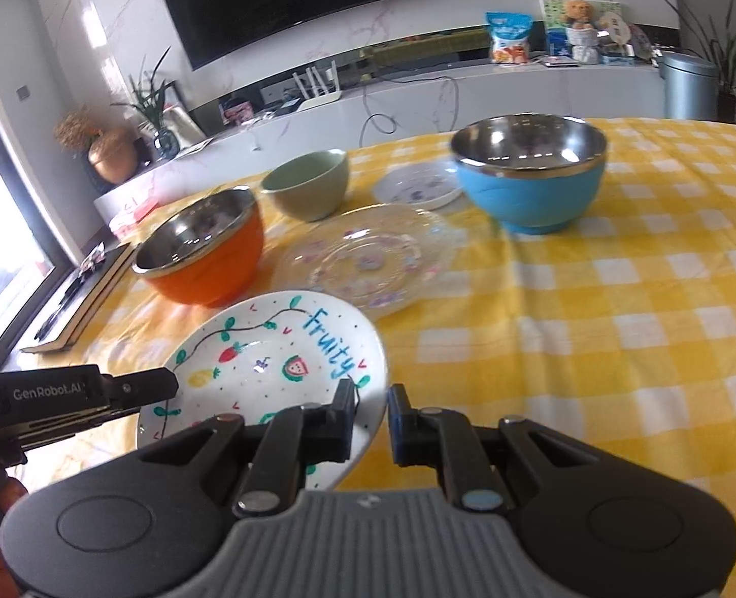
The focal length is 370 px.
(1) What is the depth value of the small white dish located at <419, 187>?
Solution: I'd say 37.8 centimeters.
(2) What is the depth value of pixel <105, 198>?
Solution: I'd say 192.7 centimeters.
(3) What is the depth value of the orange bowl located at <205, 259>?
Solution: I'd say 27.0 centimeters.
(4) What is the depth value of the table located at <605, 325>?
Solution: I'd say 19.6 centimeters.
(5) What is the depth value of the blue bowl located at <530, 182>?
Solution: I'd say 22.2 centimeters.
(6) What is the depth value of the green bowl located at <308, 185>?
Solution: I'd say 34.4 centimeters.
